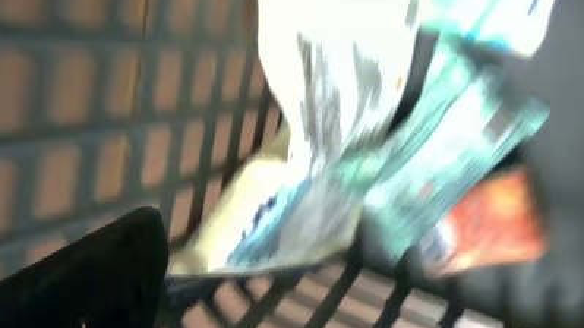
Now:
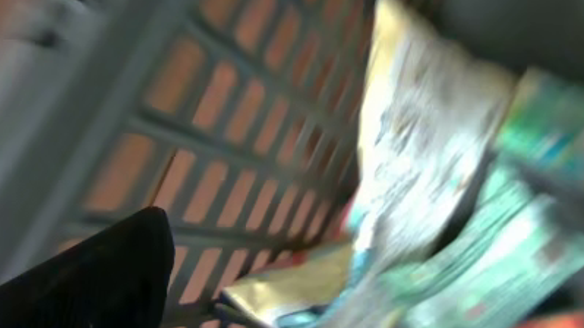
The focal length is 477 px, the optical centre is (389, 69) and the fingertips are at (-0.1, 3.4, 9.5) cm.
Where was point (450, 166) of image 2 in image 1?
[373, 71]
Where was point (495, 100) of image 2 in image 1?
out of view
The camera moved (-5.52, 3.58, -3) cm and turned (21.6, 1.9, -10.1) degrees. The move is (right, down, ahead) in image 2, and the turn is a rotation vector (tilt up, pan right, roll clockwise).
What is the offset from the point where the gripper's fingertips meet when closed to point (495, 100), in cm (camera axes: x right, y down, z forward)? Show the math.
In image 1: out of view, so can't triangulate
Depth: about 30.1 cm
Right of the camera = (x - centre x) * depth / focal length = (495 - 389) * 30.1 / 477 = 6.7 cm
Down from the camera = (y - centre y) * depth / focal length = (100 - 69) * 30.1 / 477 = 2.0 cm
Offset = (right, down, depth) - fingertips = (6.7, 2.0, 30.1) - (-0.1, 3.4, 9.5) = (6.8, -1.4, 20.6) cm
If I closed now, would that point be between the fingertips? no
